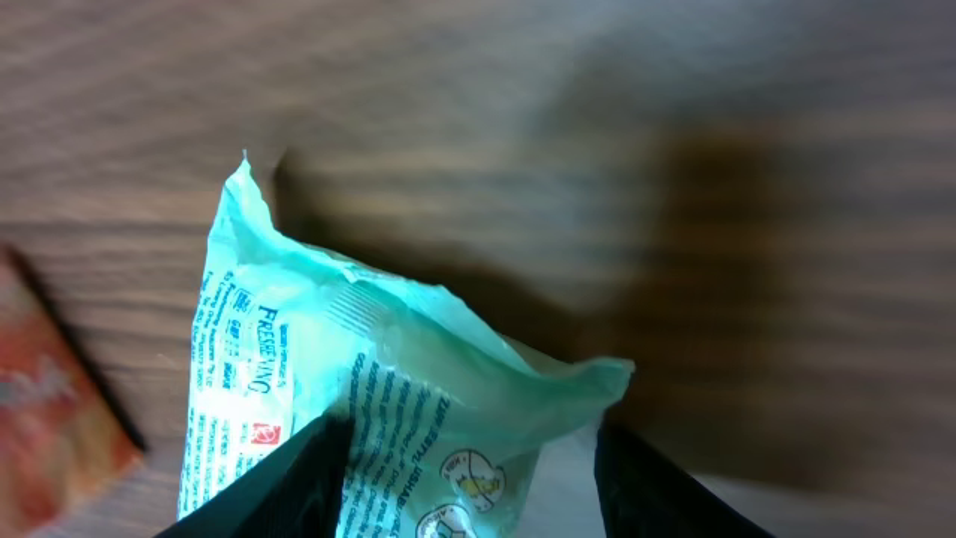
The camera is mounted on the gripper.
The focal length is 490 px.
Switching this landscape shot to portrait by rotating it 90 degrees to the left, is the packet near x=67, y=449 above or below the crinkly teal plastic pouch near x=326, y=336?
Answer: Below
From the camera's viewpoint, on which side of the packet near x=67, y=449 is the crinkly teal plastic pouch near x=326, y=336 located: right or left?
Answer: Right
If y counts upward from the bottom of the image, does max(y of the crinkly teal plastic pouch near x=326, y=336, y of the packet near x=67, y=449) equal the y of the crinkly teal plastic pouch near x=326, y=336?
Answer: Yes
